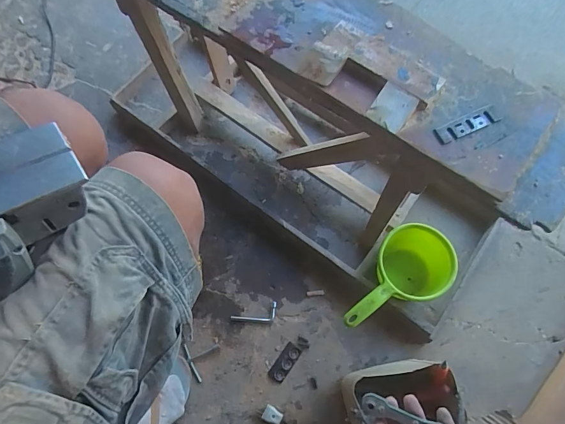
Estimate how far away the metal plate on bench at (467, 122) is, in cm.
45.6
